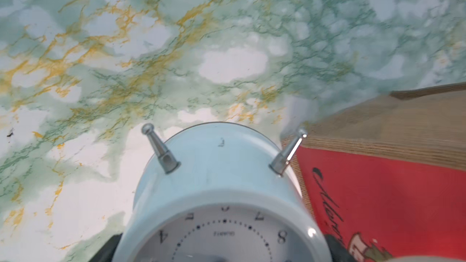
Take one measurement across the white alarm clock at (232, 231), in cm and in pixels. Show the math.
Actual size ~ 6.5 cm
Edge pixels: (124, 231), (320, 231)
Apparent size = 320 - 124 = 196 px
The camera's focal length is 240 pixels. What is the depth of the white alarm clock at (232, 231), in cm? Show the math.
Distance = focal length * actual size / apparent size = 240 * 6.5 / 196 = 8.0 cm
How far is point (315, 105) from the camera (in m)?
0.31
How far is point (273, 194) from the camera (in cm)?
8.0
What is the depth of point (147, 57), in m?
0.26
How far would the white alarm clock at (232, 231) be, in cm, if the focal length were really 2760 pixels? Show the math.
Distance = focal length * actual size / apparent size = 2760 * 6.5 / 196 = 91.5 cm
